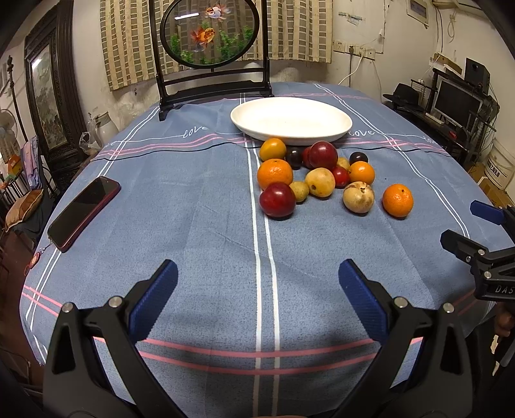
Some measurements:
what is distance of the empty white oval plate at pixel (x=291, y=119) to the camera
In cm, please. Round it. 41 centimetres
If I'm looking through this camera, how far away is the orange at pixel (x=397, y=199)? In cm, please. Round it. 20 centimetres
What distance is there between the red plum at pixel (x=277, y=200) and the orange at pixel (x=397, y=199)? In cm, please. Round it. 15 centimetres
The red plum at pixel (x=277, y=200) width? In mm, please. 38 millimetres
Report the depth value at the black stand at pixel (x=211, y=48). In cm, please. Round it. 45 centimetres
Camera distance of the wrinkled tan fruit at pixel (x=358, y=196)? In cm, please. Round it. 20 centimetres
